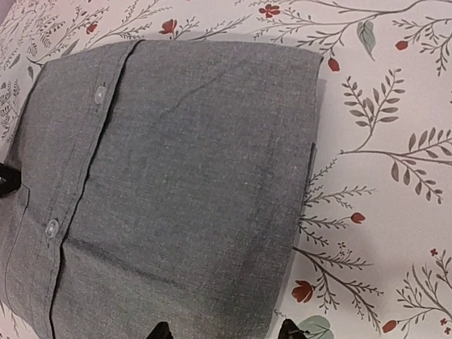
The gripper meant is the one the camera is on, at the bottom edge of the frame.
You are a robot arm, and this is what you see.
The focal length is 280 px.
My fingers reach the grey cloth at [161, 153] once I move 4 centimeters to the left, 4 centimeters up and 9 centimeters forward.
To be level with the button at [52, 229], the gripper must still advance 9 centimeters.
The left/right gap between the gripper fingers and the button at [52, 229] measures 13 centimeters to the left.
